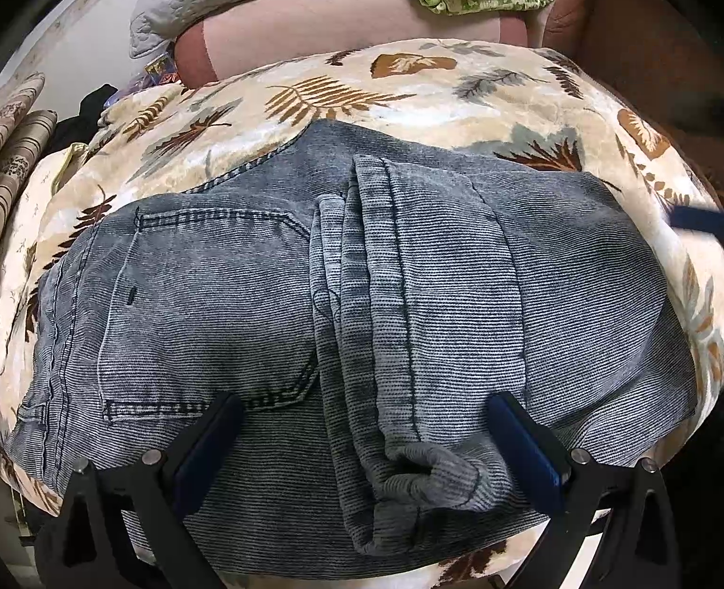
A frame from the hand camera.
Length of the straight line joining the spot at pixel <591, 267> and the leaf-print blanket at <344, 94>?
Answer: Around 28.5 centimeters.
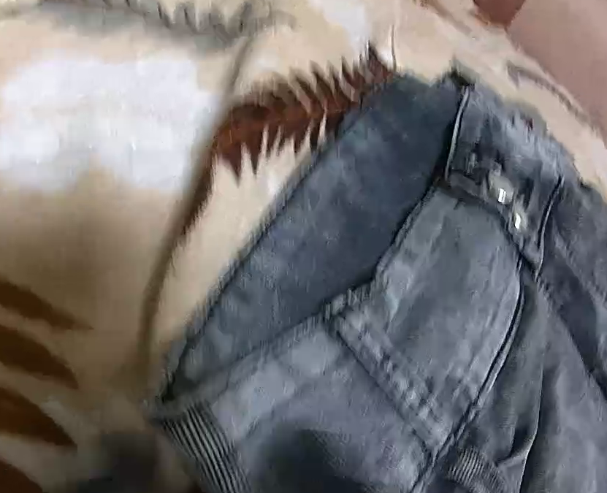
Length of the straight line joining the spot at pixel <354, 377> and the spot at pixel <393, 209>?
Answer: Around 8.3 centimeters.
